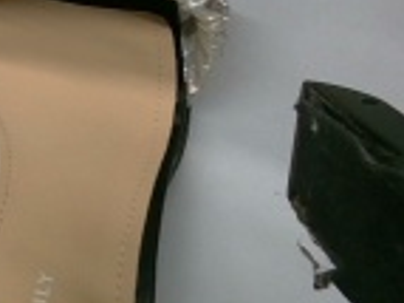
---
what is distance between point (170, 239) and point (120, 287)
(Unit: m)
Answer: 0.045
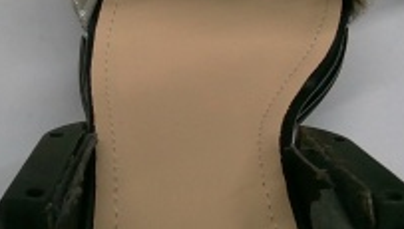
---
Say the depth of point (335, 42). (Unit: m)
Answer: 0.126
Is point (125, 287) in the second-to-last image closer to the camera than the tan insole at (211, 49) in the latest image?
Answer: no
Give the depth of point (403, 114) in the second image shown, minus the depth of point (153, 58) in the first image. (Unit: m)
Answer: -0.031
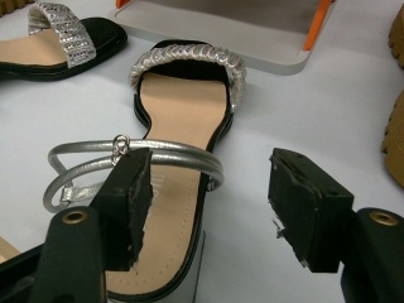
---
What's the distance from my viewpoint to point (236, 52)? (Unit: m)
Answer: 0.272
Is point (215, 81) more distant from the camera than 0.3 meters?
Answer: no
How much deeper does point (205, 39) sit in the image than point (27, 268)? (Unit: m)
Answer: 0.232
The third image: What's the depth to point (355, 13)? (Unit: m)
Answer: 0.331
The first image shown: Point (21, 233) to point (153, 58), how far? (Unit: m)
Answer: 0.079
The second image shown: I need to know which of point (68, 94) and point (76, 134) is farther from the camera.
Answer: point (68, 94)
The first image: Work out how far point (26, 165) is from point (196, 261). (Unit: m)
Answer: 0.060
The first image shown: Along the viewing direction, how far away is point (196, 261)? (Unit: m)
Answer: 0.195
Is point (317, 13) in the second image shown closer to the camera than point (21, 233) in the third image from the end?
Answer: yes
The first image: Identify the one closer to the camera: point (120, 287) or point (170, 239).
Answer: point (120, 287)
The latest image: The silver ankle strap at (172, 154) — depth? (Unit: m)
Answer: 0.101
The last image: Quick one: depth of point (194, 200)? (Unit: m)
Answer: 0.140
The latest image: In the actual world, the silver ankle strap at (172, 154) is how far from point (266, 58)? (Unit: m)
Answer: 0.199
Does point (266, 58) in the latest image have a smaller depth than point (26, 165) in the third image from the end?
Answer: no
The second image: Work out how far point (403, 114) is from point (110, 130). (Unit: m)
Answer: 0.125
